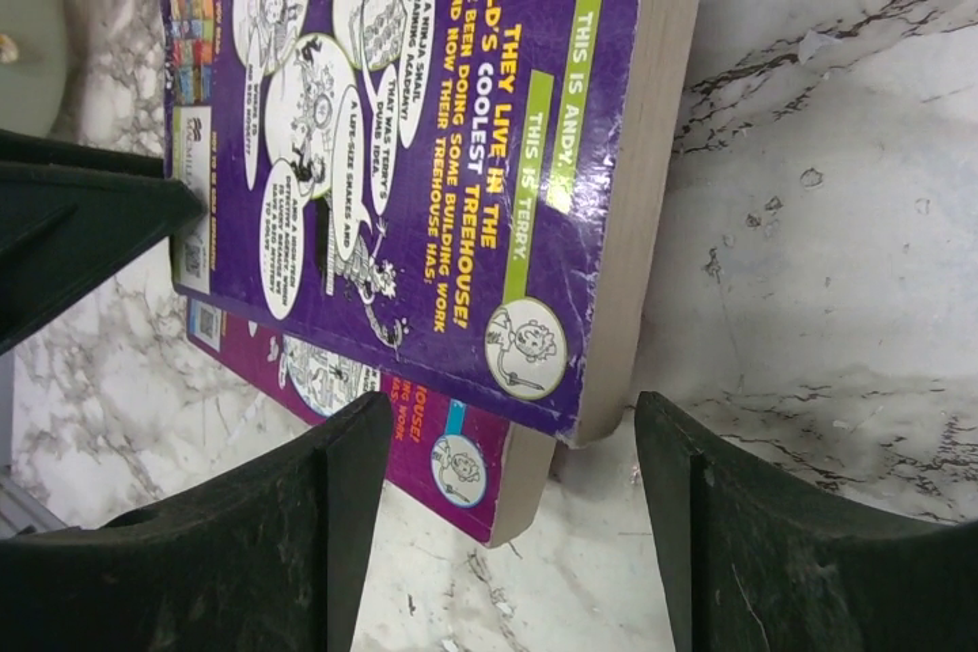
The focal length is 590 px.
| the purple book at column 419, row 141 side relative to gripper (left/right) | Left. |
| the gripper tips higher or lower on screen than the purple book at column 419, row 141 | Lower. |
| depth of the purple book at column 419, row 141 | 152 mm. |
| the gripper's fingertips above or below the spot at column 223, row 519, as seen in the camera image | Above. |
